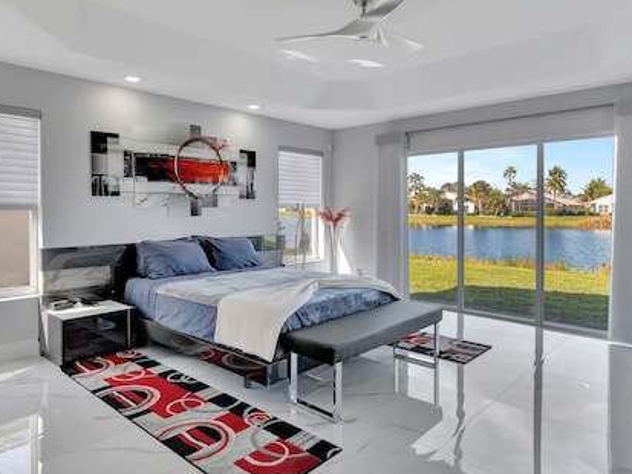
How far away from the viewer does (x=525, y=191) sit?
547cm

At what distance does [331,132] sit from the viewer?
7033mm

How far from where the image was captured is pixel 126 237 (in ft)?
15.4

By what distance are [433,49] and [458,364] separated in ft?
9.24

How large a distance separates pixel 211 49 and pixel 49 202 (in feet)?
6.64

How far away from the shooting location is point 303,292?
360 cm

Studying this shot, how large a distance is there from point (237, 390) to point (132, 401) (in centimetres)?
72

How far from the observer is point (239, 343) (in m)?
3.29

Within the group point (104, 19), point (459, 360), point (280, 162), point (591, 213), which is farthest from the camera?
point (280, 162)

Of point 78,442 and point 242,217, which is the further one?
point 242,217

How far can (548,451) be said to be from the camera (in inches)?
105

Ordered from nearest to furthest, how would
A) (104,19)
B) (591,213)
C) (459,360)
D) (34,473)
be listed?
(34,473)
(104,19)
(459,360)
(591,213)

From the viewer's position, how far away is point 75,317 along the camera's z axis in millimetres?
3826

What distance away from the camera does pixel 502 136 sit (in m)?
5.41

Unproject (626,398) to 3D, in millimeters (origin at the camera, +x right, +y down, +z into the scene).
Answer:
(2148, 1113, 3389)

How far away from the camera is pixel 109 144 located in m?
4.46

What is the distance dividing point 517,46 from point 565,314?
9.67 ft

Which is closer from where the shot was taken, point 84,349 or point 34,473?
point 34,473

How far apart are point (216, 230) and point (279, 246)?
105 cm

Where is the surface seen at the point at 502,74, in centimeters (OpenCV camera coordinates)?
(177, -156, 444)

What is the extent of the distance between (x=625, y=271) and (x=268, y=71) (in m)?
4.01

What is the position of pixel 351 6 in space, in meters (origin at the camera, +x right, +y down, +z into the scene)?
(0.25, -1.66, 3.28)

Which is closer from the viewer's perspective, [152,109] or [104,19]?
[104,19]
